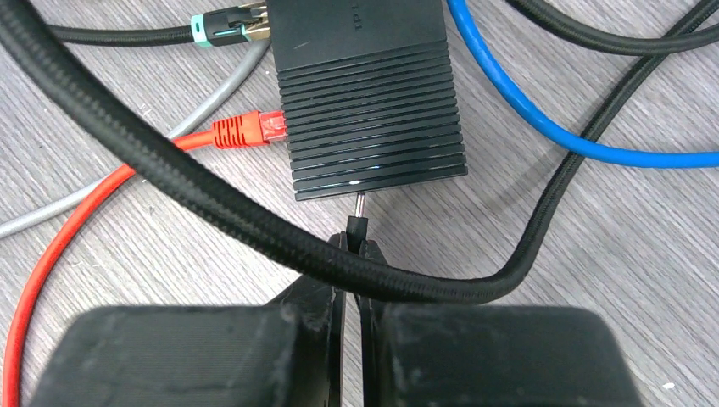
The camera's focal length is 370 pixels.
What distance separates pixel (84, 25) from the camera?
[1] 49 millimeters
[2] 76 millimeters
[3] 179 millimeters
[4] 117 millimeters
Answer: [3]
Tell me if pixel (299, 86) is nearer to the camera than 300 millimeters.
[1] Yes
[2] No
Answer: [1]
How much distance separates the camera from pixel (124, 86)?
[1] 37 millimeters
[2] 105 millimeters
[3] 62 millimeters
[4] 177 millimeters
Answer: [4]
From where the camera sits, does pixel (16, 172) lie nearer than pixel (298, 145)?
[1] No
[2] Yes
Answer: [1]
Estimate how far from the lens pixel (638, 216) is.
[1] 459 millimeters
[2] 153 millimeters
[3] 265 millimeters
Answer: [2]
